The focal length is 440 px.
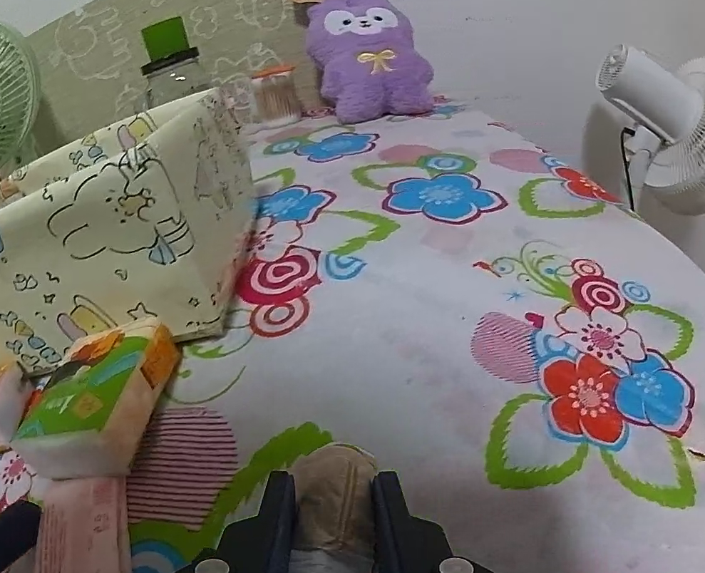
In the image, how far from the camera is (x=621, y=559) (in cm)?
8.9

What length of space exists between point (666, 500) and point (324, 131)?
18.75 inches

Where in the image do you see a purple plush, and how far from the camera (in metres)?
(371, 58), 0.475 metres

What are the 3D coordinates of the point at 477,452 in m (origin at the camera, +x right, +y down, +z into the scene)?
(0.041, 0.052, 0.130)

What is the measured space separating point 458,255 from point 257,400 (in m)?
0.13

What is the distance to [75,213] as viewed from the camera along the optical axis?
0.498 feet

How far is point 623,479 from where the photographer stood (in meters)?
0.11

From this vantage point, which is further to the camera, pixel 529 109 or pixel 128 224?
pixel 529 109

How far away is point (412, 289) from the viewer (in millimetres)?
207

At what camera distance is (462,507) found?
0.12 m

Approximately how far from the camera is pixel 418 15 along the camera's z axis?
56.6cm

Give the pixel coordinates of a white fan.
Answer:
(684,130)

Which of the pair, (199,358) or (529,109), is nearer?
(199,358)

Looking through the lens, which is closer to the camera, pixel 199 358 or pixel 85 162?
pixel 199 358

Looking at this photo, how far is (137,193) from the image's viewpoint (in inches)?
6.01

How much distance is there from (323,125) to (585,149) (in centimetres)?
50.6

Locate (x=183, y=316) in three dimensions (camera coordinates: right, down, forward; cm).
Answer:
(-7.6, 1.2, 18.8)

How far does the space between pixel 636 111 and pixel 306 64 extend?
0.48 m

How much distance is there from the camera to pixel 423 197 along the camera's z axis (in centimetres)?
29.1
